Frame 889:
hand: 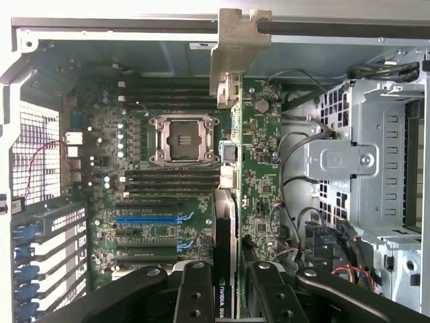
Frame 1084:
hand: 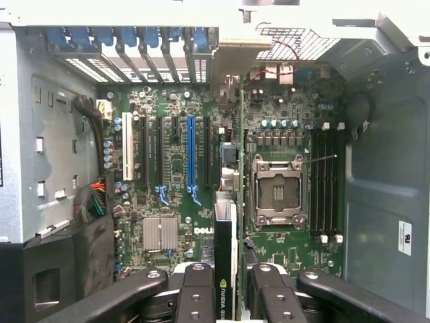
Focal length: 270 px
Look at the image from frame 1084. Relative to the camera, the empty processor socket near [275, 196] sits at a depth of three hundred fifty-four millimetres.
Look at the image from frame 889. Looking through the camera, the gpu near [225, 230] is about one hundred twenty-eight millimetres away.
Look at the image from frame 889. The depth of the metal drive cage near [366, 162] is three hundred eighteen millimetres.
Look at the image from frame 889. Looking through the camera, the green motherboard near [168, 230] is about three hundred ninety-three millimetres away.
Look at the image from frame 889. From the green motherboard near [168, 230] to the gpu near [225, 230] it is two hundred eighty-two millimetres.
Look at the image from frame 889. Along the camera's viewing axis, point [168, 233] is three hundred ninety-three millimetres out.
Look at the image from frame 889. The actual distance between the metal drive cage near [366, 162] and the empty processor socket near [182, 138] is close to two hundred forty-three millimetres.
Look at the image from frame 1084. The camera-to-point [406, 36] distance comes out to two hundred six millimetres.
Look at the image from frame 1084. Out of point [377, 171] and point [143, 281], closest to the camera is point [143, 281].
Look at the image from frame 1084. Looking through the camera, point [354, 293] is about eighty-nine millimetres away.
